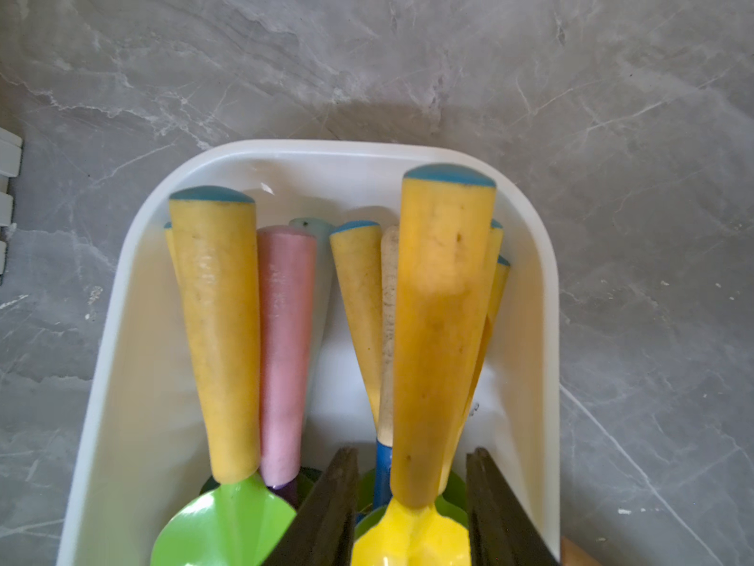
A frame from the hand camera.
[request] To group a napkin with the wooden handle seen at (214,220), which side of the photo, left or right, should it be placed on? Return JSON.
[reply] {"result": "left"}
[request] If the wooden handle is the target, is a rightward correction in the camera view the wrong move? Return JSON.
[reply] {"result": "yes"}
